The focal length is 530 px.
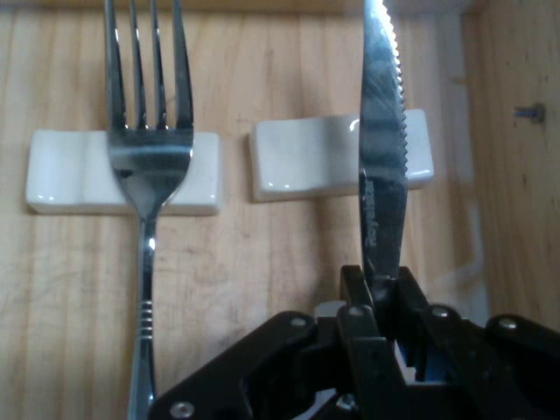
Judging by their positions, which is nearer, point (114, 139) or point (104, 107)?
point (114, 139)

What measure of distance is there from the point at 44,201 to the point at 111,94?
0.163 feet

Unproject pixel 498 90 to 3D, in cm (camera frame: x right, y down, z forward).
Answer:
(9.4, -5.1, 23.1)

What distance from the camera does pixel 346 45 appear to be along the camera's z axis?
250 millimetres

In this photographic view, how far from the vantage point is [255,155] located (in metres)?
0.22

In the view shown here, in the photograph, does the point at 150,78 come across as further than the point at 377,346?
Yes

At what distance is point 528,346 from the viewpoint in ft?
0.41

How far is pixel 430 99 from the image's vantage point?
24.7cm

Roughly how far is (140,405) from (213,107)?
5.05 inches

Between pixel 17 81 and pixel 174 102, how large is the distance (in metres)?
0.07

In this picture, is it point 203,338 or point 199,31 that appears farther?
point 199,31

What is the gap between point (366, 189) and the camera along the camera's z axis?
0.578ft

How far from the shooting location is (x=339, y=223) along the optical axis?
0.761ft

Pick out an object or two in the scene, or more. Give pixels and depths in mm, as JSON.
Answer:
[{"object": "fork", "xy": [150, 131], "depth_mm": 211}]

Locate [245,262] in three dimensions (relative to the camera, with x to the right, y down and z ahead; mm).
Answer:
(-15, 23, 225)

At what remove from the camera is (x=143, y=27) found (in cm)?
24.1

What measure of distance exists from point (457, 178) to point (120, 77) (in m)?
0.15

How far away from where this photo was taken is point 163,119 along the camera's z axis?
0.21 metres
